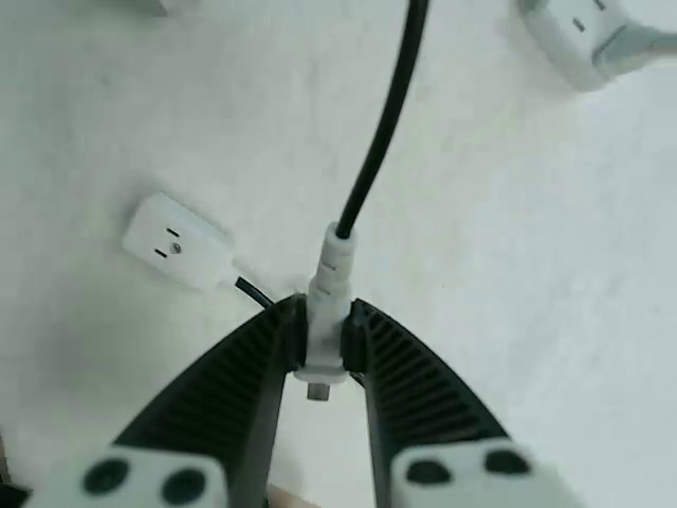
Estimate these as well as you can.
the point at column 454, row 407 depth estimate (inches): 3.6
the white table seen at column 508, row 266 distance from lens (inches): 10.0
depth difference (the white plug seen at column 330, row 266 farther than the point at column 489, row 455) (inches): 1.7
